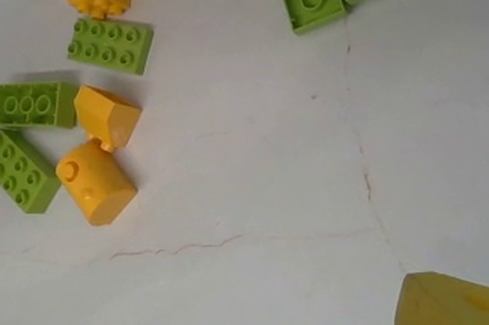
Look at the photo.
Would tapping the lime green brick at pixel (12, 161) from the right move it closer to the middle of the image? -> no
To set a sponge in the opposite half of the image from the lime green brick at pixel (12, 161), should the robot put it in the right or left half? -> right
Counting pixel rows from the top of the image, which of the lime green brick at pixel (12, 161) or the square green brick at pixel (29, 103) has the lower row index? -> the square green brick
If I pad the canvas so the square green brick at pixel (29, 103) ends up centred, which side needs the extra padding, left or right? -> left
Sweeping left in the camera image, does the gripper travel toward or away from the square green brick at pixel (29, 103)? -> toward
